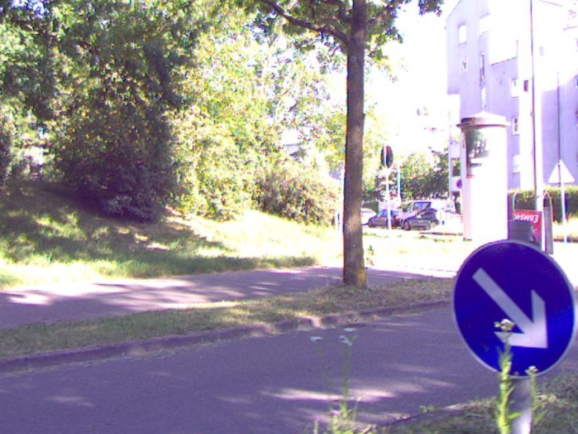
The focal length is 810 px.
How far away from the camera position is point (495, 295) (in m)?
3.83

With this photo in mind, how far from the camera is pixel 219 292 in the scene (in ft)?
45.9

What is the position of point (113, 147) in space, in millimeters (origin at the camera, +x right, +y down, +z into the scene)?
(-5220, -1952, 23608)

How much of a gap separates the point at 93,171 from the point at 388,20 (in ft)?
34.6

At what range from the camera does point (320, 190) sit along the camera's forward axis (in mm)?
31266

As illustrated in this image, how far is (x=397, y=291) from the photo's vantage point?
1361 centimetres

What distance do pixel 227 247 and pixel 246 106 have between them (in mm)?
7862

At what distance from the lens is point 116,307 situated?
40.3ft

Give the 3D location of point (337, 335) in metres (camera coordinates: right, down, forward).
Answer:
(0.58, 1.42, 10.46)

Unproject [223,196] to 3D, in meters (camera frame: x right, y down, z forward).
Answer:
(-2.21, -0.64, 26.84)

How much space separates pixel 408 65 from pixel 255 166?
13880 millimetres

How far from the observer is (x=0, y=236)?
63.2 ft

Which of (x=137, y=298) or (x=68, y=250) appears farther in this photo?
(x=68, y=250)

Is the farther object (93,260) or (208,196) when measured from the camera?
(208,196)

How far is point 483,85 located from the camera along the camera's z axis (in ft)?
217

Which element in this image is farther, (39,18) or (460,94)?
(460,94)

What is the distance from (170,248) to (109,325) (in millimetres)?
10598

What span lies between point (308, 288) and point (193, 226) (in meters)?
11.6

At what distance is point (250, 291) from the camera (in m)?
14.2

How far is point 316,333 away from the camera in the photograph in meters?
10.6

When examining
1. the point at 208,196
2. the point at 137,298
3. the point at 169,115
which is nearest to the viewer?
the point at 137,298

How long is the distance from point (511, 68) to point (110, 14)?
49.5 m

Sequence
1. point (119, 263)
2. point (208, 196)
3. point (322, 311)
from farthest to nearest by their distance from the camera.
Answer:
point (208, 196) > point (119, 263) > point (322, 311)
